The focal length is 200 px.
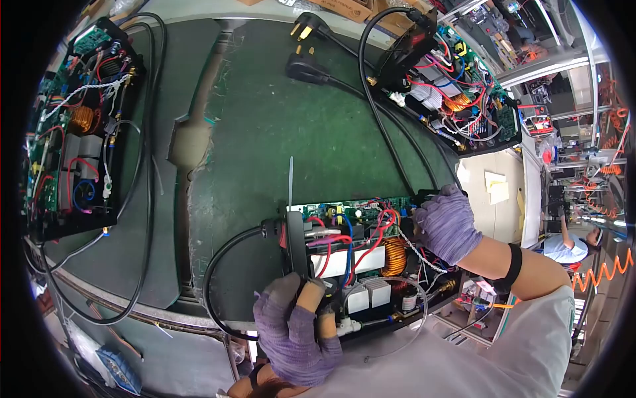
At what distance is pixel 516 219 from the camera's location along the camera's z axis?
87.0 cm

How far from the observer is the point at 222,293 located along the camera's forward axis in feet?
0.91

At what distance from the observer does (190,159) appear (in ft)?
1.05

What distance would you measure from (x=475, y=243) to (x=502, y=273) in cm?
6.8

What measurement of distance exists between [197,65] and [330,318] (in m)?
0.45

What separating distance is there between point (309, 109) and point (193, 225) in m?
0.27

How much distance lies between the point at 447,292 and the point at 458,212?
0.17m

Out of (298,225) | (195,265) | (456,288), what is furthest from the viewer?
(456,288)

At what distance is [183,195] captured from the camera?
0.988ft

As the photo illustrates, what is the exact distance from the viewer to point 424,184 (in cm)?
41.5

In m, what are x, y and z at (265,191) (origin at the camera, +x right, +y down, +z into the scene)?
(-0.098, -0.010, 0.302)

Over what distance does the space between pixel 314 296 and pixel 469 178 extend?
0.71 m

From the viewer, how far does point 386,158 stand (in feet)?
1.25

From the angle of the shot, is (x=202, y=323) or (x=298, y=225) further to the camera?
(x=202, y=323)

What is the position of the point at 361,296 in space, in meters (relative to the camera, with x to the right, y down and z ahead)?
(0.045, 0.138, 0.262)

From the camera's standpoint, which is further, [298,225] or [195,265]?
[195,265]

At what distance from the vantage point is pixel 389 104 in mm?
375

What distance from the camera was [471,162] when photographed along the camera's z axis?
0.63 meters

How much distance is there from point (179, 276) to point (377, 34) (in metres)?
0.70

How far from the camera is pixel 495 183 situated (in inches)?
28.28

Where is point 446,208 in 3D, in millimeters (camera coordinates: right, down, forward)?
(163, 13, 252)

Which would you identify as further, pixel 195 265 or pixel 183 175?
pixel 183 175

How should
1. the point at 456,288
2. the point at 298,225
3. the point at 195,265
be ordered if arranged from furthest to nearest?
the point at 456,288 → the point at 195,265 → the point at 298,225
